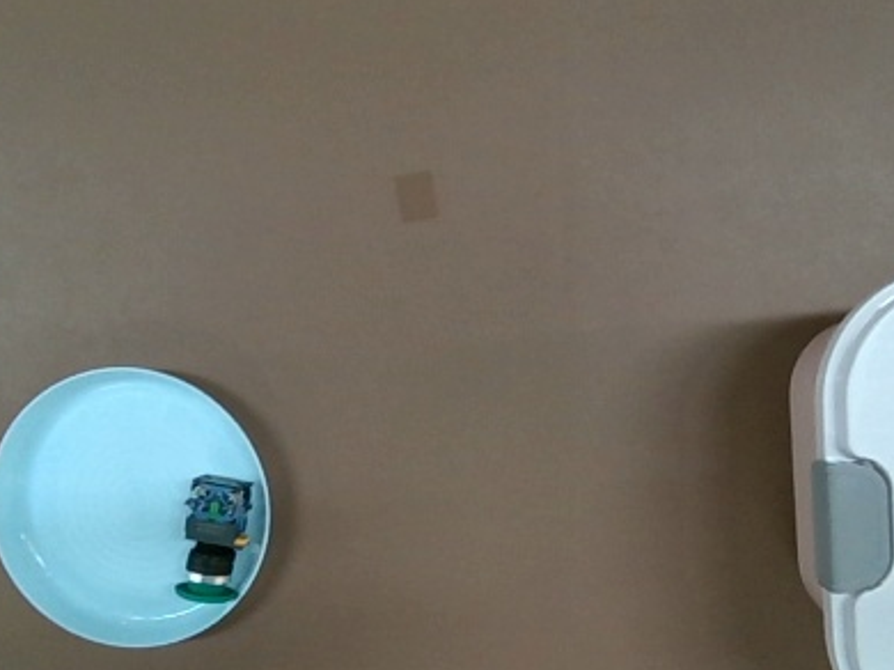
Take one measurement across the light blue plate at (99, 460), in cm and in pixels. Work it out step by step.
True span: about 18.4 cm
Edges: (129, 368), (129, 645)
Span in the image = 645 - 368 = 277 px
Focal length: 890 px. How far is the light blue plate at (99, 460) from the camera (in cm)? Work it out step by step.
Depth = focal length * true span / span in the image = 890 * 18.4 / 277 = 59.1 cm
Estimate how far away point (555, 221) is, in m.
0.56
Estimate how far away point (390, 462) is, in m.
0.58
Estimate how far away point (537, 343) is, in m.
0.57
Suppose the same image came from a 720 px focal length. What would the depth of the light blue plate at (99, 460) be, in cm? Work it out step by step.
Depth = focal length * true span / span in the image = 720 * 18.4 / 277 = 47.8 cm
